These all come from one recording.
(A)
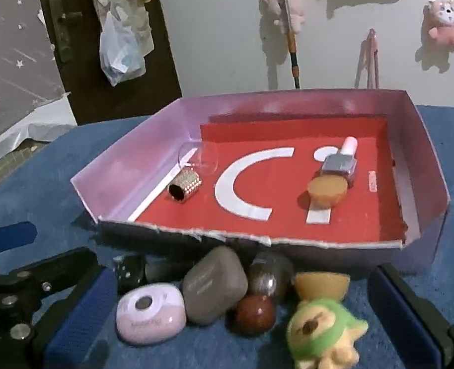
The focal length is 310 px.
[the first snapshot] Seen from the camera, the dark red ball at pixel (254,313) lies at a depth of 18 cm.
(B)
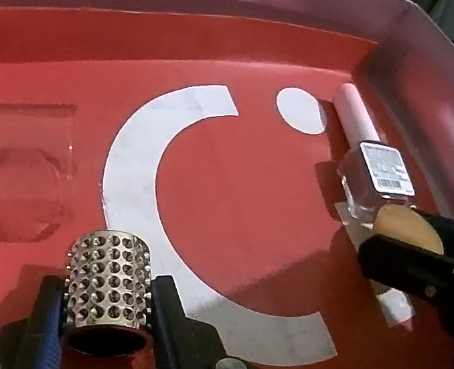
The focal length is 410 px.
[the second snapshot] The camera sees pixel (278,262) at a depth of 16 cm.
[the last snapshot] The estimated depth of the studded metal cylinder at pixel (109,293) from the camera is 10 cm.
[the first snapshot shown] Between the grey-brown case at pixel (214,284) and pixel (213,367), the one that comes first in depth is pixel (213,367).
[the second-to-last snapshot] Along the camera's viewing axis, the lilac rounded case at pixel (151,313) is 19 cm out.
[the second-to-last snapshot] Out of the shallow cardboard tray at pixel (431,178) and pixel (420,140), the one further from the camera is pixel (420,140).
